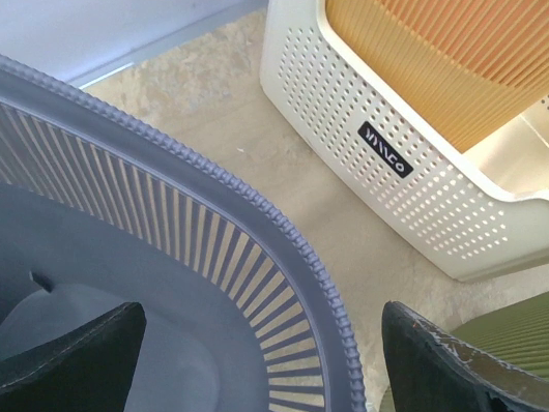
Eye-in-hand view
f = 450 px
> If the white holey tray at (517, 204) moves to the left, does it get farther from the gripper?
No.
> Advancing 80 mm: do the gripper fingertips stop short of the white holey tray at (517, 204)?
Yes.
